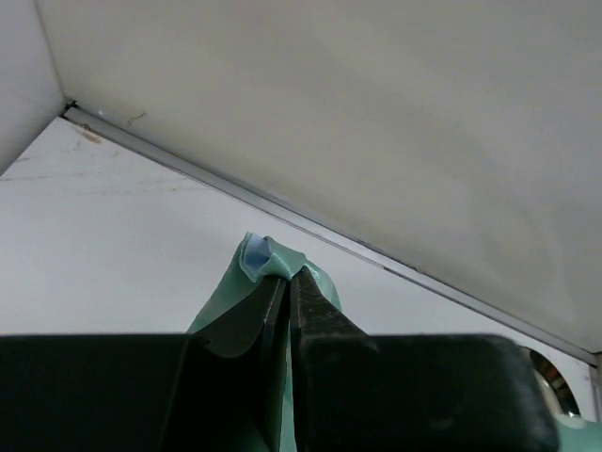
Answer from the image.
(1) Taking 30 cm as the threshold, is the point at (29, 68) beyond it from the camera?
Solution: Yep
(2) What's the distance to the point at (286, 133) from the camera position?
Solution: Roughly 50.9 cm
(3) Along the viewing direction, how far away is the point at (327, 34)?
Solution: Roughly 37.9 cm
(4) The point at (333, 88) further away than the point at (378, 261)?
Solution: Nope
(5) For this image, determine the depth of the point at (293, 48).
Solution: Roughly 40.2 cm
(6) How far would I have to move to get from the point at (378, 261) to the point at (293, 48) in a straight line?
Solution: Roughly 39.7 cm
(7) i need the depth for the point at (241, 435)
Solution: Roughly 6.7 cm
